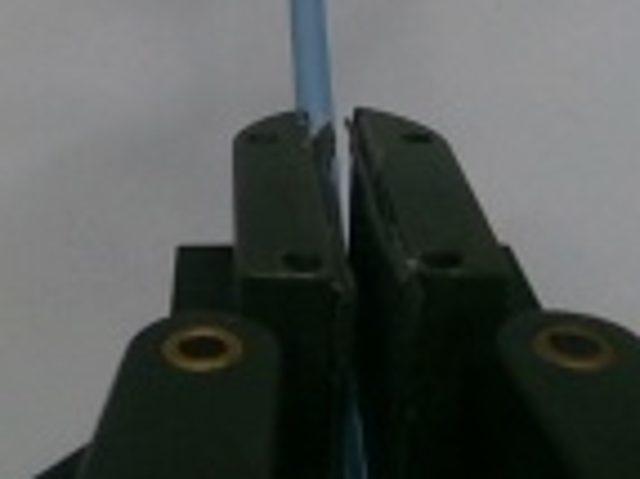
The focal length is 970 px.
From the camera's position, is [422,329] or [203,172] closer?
[422,329]

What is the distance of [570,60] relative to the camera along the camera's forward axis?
0.156 meters

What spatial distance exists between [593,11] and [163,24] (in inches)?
2.77

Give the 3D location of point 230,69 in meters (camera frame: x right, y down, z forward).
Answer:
(-0.015, -0.028, 0.155)

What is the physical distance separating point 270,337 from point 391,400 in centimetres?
1.3

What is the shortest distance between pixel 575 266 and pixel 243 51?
0.061m

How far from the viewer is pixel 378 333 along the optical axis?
8.3 cm

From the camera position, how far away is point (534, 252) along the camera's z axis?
0.144 meters

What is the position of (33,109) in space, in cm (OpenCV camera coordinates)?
(-4.6, -2.1, 15.2)

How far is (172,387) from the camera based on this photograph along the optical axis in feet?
0.219

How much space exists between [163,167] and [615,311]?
2.70 inches

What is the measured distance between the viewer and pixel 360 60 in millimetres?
156

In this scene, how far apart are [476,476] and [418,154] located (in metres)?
0.029

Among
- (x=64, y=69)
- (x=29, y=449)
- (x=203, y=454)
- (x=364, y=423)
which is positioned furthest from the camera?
(x=64, y=69)

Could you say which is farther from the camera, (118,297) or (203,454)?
(118,297)

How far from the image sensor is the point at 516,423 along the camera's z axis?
0.225 ft

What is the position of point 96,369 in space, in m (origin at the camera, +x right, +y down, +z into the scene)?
(-0.032, 0.018, 0.137)

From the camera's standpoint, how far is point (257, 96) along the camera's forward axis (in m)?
0.153

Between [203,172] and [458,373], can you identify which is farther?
[203,172]

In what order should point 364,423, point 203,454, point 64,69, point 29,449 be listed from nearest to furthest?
point 203,454, point 364,423, point 29,449, point 64,69

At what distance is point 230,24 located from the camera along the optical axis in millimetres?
158

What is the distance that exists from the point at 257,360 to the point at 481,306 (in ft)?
0.059

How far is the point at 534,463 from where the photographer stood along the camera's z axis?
0.066m
